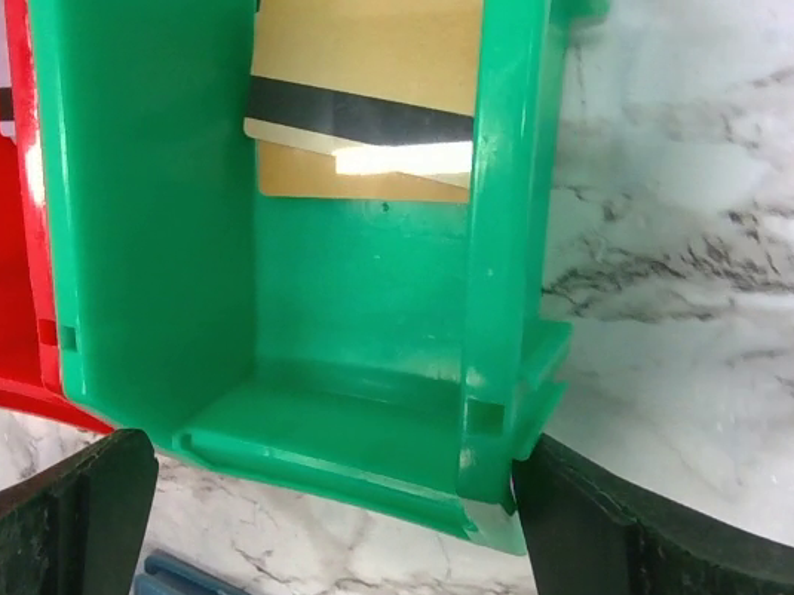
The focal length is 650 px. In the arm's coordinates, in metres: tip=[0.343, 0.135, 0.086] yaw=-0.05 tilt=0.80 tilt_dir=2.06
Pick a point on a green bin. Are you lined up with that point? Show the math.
Green bin: pixel (152, 223)
Where the gripper would land if lowered vertically: (433, 381)
Gap right in the image ≈ -0.061 m
Gap up in the image ≈ 0.050 m
Image right, in the arm's axes = (cos(yaw), sin(yaw)) = (cos(-0.05), sin(-0.05)) = (0.999, -0.050)
Image up, in the arm's axes = (-sin(yaw), cos(yaw)) = (0.050, 0.999)
Move = gap right × image right + gap up × image up = -0.061 × (0.999, -0.050) + 0.050 × (0.050, 0.999) = (-0.058, 0.053) m
New position = tip + move = (0.343, 0.135) + (-0.058, 0.053) = (0.285, 0.188) m
Distance to move = √((-0.058)² + 0.053²) = 0.079 m
Lined up (within 0.02 m)? 0.079 ≥ 0.02, so no
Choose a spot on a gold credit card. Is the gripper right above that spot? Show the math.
Gold credit card: pixel (358, 61)
Where the gripper would land if lowered vertically: (433, 381)
Gap right in the image ≈ -0.016 m
Gap up in the image ≈ 0.092 m
Image right, in the arm's axes = (cos(yaw), sin(yaw)) = (cos(-0.05), sin(-0.05)) = (0.999, -0.050)
Image up, in the arm's axes = (-sin(yaw), cos(yaw)) = (0.050, 0.999)
Move = gap right × image right + gap up × image up = -0.016 × (0.999, -0.050) + 0.092 × (0.050, 0.999) = (-0.011, 0.093) m
New position = tip + move = (0.343, 0.135) + (-0.011, 0.093) = (0.332, 0.228) m
Distance to move = √((-0.011)² + 0.093²) = 0.094 m
Lined up (within 0.02 m)? 0.094 ≥ 0.02, so no
